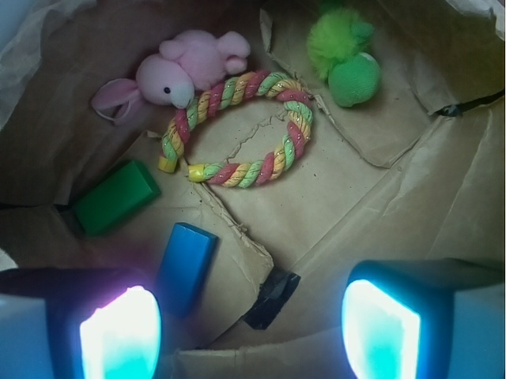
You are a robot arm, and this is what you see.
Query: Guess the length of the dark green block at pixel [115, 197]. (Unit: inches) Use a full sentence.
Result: In the real world, the longest dimension of the dark green block at pixel [115, 197] is about 2.8 inches.
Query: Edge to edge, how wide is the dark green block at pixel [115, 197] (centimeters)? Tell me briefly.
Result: The dark green block at pixel [115, 197] measures 3.6 centimeters across.
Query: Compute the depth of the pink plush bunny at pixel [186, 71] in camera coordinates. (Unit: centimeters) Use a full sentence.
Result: Relative to the camera, the pink plush bunny at pixel [186, 71] sits at a depth of 19.4 centimeters.
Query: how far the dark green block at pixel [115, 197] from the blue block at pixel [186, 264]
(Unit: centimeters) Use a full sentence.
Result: The distance separating the dark green block at pixel [115, 197] and the blue block at pixel [186, 264] is roughly 8.1 centimeters.
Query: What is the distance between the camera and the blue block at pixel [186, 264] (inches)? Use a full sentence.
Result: The camera is separated from the blue block at pixel [186, 264] by 8.2 inches.
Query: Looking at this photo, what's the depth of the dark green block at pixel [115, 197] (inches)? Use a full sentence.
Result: The camera sees the dark green block at pixel [115, 197] at a depth of 8.4 inches.
